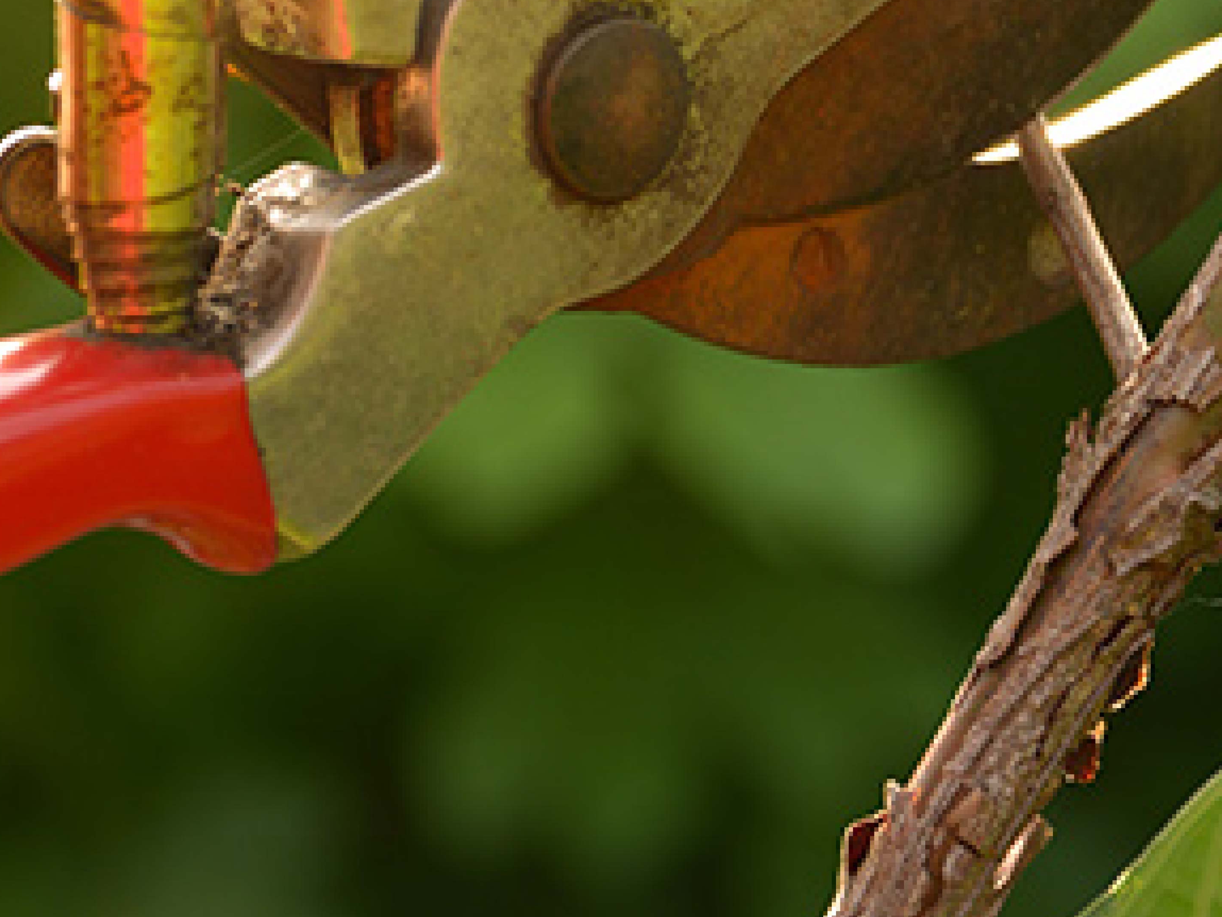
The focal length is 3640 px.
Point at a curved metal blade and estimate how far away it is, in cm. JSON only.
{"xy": [991, 217], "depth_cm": 33.9}
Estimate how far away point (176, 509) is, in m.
0.30
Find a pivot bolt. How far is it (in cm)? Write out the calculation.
Pixel: (612, 108)
Endpoints: (590, 198), (634, 13)
Span in the image = sqrt((634 - 590)^2 + (198 - 13)^2) = 190 px
True span ≈ 1.6 cm
Depth = focal length * true span / span in the image = 3640 * 1.6 / 190 = 30.7 cm
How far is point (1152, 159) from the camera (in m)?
0.35
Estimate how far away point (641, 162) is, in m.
0.31
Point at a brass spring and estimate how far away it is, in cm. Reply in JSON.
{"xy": [140, 96], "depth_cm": 29.5}
